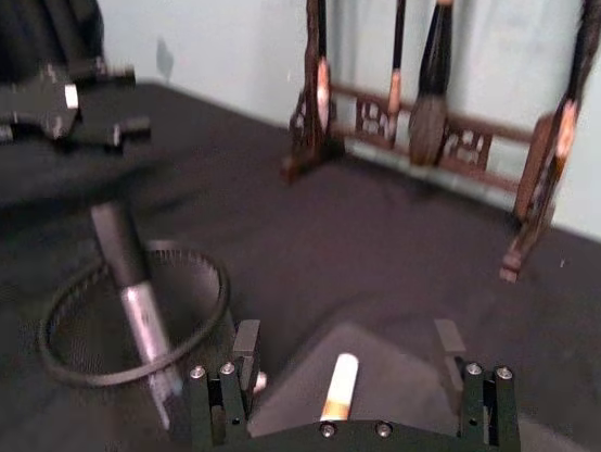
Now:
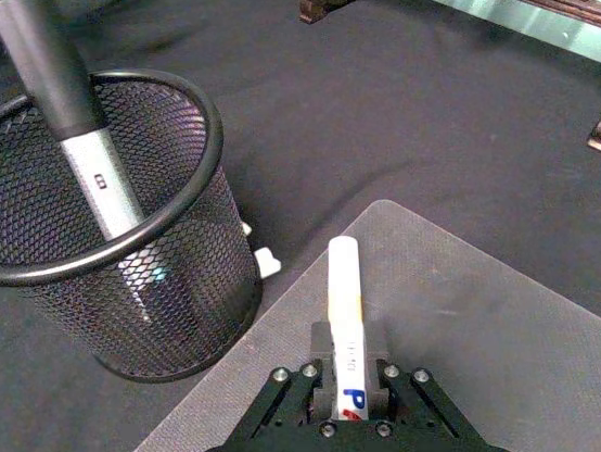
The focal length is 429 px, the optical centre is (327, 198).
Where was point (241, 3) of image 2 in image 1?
[234, 170]
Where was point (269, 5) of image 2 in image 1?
[256, 171]
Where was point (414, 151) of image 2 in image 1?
[369, 285]
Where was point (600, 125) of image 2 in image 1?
[505, 259]
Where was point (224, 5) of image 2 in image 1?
[220, 172]
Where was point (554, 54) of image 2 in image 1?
[472, 206]
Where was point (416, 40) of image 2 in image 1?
[370, 196]
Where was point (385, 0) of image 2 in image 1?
[346, 165]
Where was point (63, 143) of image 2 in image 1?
[123, 293]
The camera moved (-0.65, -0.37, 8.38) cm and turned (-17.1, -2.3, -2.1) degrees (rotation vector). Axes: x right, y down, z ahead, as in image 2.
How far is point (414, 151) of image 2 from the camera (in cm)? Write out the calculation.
Match in image 1: (369, 285)
Lens distortion: small
Without the rotation = (369, 285) rotated by (17.1, 2.3, 2.1) degrees = (385, 158)
Parallax in x = 385 - 414 = -29 px
Pixels from centre = 385 - 327 = 58 px
Depth = (focal length * move right - pixels from centre * move ahead) / parallax = (429 * (-0.65) - 58 * 8.38) / (-29) = (-278.85 - 486.04) / (-29) = -764.89 / (-29) = 26.4 cm
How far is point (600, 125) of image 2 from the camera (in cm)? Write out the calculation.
Match in image 1: (505, 259)
Lens distortion: small
Without the rotation = (505, 259) rotated by (17.1, 2.3, 2.1) degrees = (526, 137)
Parallax in x = 526 - 600 = -74 px
Pixels from centre = 526 - 327 = 199 px
Depth = (focal length * move right - pixels from centre * move ahead) / parallax = (429 * (-0.65) - 199 * 8.38) / (-74) = (-278.85 - 1667.62) / (-74) = -1946.47 / (-74) = 26.3 cm
